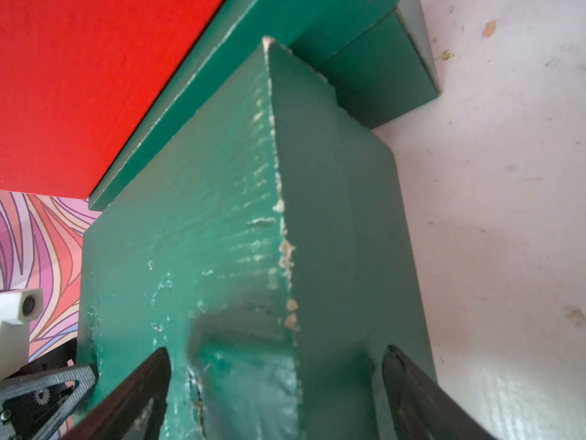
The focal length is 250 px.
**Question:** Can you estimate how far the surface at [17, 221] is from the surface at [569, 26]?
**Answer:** Best guess: 89.0 centimetres.

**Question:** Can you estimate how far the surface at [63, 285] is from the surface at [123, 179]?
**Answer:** Best guess: 62.0 centimetres.

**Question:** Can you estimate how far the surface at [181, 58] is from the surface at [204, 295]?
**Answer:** Best guess: 10.2 centimetres.

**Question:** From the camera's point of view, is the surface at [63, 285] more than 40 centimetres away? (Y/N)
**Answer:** Y

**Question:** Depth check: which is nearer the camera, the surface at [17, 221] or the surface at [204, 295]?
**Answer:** Pretty sure it's the surface at [204, 295].

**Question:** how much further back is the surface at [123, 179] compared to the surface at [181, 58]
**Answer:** Just about 8.4 centimetres.

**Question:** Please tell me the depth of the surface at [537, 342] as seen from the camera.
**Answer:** Around 11.9 centimetres.

